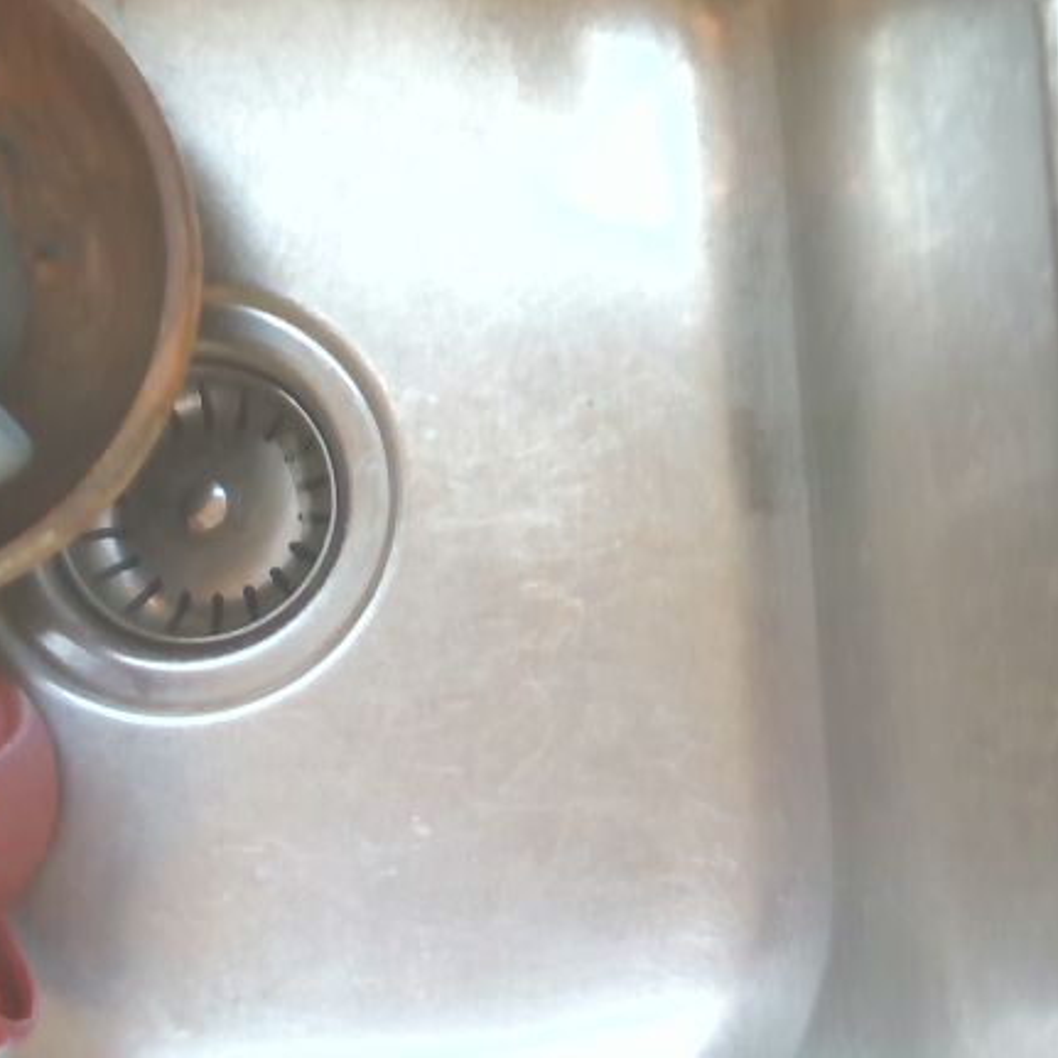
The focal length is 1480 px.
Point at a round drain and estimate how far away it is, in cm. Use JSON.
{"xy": [217, 543], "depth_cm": 40.4}
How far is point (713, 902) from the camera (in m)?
0.40
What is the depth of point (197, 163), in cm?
40.6
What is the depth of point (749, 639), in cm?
39.9
